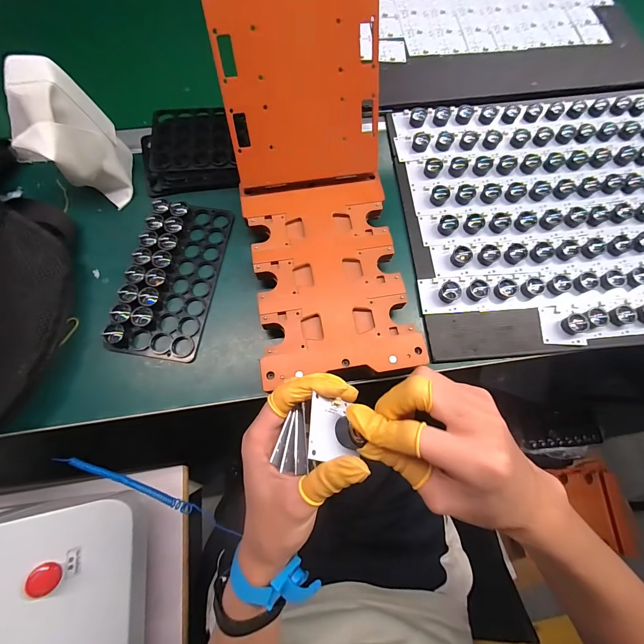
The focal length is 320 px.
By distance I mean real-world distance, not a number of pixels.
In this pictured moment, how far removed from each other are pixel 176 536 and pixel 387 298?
47.9 cm

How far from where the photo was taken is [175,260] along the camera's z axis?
1.238 ft

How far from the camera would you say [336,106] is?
0.336m

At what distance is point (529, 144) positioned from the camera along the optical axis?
1.451ft

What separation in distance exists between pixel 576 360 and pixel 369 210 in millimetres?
950

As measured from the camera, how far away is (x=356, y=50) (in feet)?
1.024

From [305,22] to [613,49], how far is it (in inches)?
21.69

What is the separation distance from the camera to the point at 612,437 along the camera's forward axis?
3.590ft

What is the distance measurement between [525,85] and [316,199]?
1.267 ft

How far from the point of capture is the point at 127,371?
0.364 metres

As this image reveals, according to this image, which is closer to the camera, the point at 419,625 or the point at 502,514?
the point at 502,514

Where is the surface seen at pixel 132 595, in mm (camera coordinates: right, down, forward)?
(-237, 343, 396)

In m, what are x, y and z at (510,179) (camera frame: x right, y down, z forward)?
(0.255, -0.193, 0.426)

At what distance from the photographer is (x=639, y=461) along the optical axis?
1.056 meters

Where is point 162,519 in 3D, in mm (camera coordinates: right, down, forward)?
(-238, 294, 470)

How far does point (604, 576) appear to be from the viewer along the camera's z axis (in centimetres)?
23.2

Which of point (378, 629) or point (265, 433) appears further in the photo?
point (378, 629)

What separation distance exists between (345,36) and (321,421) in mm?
356

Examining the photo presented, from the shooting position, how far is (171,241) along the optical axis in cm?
37.4

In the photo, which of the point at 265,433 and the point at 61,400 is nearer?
the point at 265,433

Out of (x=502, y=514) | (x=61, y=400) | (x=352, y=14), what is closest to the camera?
(x=502, y=514)

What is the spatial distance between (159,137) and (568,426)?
1.102 m

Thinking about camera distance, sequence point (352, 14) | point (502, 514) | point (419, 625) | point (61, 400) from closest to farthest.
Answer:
point (502, 514) < point (352, 14) < point (61, 400) < point (419, 625)
